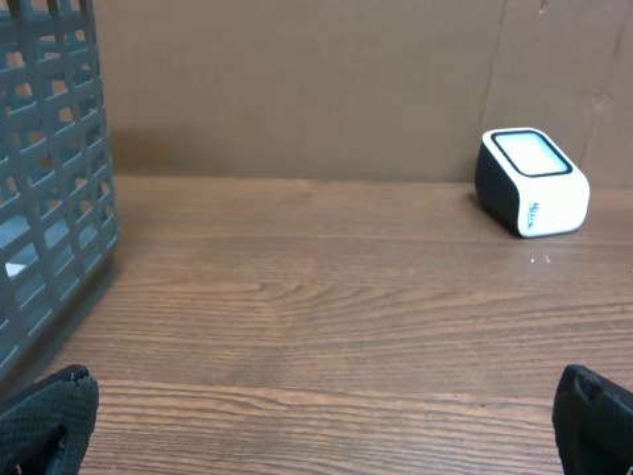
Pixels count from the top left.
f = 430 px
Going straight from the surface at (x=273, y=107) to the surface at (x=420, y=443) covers 467 mm.
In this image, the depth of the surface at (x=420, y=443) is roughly 263 mm.
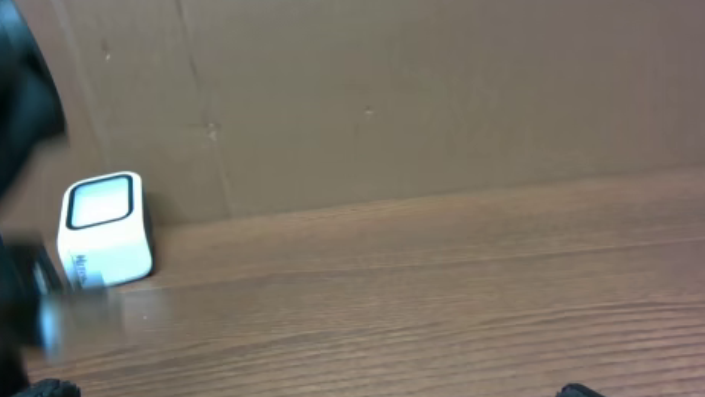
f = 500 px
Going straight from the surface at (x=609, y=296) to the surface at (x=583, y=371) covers 97 mm.
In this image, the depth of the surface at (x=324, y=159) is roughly 618 mm.
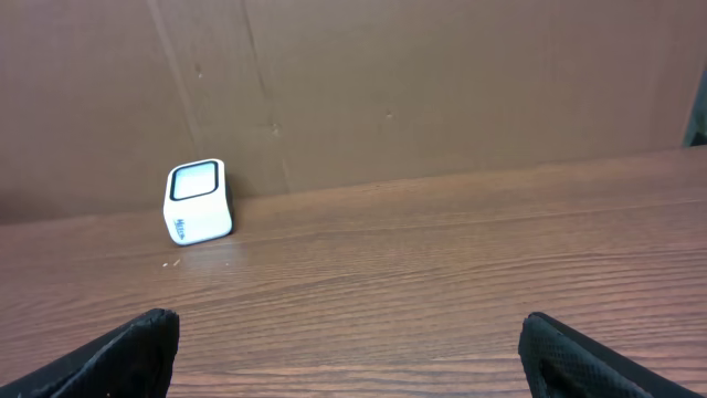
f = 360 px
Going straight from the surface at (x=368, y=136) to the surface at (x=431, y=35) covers 180 mm.
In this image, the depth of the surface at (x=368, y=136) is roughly 604 mm.
